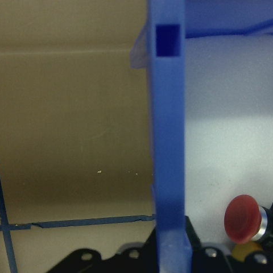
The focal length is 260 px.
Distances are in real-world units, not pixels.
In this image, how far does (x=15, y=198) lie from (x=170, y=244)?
1.045ft

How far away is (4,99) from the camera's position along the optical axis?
34.1 cm

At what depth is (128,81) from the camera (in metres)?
0.338

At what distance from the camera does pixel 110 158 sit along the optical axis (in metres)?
0.361

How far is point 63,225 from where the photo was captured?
1.257ft

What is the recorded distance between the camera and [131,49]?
32.4 centimetres

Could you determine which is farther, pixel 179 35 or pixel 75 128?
pixel 75 128

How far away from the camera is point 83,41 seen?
326mm

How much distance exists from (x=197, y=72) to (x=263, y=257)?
0.758 feet

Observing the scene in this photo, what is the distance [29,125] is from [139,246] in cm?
27.5

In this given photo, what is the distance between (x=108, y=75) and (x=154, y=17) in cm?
25.1

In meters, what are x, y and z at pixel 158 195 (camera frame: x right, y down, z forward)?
(0.009, 0.024, 0.108)

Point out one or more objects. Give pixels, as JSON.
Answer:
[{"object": "red mushroom button", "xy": [243, 218]}]

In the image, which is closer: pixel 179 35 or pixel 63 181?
pixel 179 35

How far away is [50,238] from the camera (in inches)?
15.25

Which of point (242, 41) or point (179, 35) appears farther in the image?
point (242, 41)

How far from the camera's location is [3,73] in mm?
334

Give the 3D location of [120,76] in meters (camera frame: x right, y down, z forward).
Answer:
(-0.020, -0.076, 0.336)
